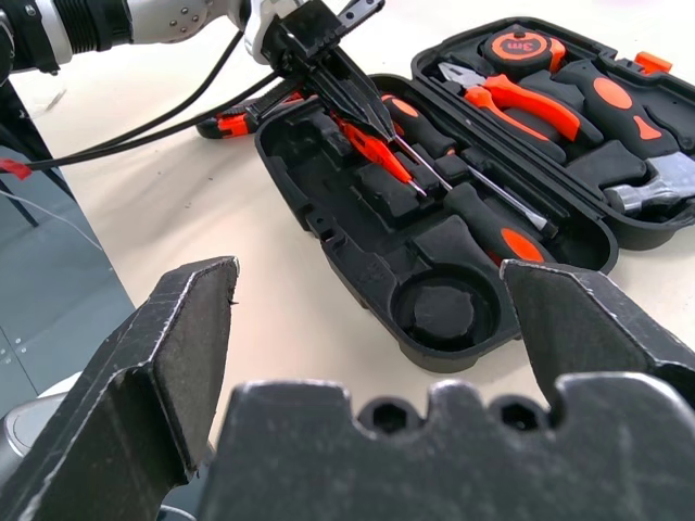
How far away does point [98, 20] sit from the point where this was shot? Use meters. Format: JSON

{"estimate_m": 0.266}

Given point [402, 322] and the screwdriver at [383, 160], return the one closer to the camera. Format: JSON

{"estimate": "point [402, 322]"}

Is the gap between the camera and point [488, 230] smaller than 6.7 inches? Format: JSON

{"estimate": false}

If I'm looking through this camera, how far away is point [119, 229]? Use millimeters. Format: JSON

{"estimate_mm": 325}

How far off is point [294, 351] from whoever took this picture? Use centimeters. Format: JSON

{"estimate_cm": 24.8}

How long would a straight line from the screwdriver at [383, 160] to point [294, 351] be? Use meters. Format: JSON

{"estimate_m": 0.142}

